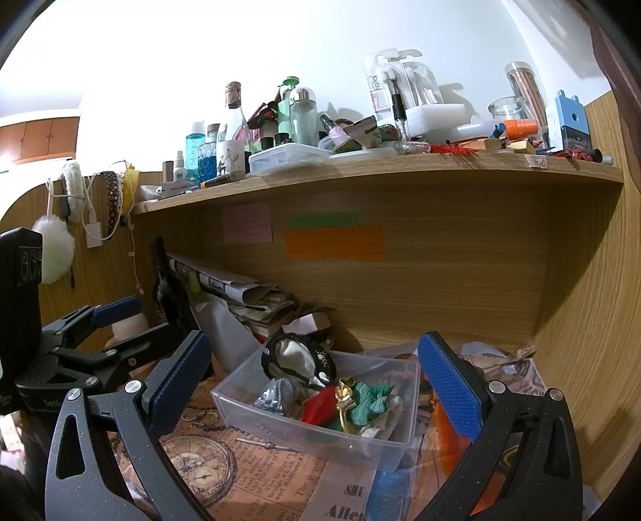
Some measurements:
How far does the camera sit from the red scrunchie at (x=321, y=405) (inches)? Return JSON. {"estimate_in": 11}
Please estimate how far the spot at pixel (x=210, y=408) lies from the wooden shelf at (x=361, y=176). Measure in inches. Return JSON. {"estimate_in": 16}
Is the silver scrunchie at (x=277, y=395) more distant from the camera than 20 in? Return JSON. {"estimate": false}
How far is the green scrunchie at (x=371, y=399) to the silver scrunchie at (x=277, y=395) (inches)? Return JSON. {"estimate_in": 5}
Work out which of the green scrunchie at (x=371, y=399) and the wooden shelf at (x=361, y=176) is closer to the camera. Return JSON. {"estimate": "wooden shelf"}
